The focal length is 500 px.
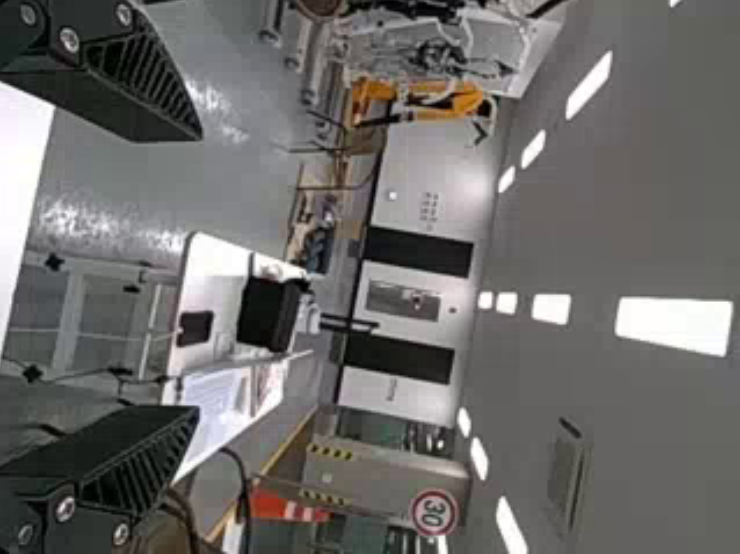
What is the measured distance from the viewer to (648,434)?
9.414 ft

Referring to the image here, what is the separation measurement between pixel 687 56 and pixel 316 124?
121.73 inches

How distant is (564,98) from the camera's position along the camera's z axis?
585.0 cm

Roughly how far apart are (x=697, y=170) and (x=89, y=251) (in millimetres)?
3135

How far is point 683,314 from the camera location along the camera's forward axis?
2.726 metres

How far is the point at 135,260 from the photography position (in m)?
2.202

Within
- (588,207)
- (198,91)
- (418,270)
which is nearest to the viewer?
(198,91)

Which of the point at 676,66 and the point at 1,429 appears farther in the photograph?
the point at 676,66

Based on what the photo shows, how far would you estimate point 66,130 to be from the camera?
5.580ft

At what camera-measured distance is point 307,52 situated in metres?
4.131

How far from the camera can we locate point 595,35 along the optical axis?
5151 mm

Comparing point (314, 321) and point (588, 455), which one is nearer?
point (314, 321)

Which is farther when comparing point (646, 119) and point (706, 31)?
point (646, 119)

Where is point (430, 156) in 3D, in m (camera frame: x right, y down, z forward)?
(1.117, -2.225, 9.212)

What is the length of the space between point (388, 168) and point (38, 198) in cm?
794.0

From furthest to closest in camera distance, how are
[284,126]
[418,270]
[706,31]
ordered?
[418,270]
[284,126]
[706,31]

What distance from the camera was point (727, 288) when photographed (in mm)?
2400

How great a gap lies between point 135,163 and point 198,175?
0.583 m

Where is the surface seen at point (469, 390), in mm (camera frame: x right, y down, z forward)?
(1751, 1992, 8762)

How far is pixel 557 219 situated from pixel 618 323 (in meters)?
2.123

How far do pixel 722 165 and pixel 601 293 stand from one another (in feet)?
4.853

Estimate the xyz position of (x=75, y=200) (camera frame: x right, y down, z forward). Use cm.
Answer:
(-103.4, -27.0, 177.5)

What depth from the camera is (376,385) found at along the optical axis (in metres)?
9.344
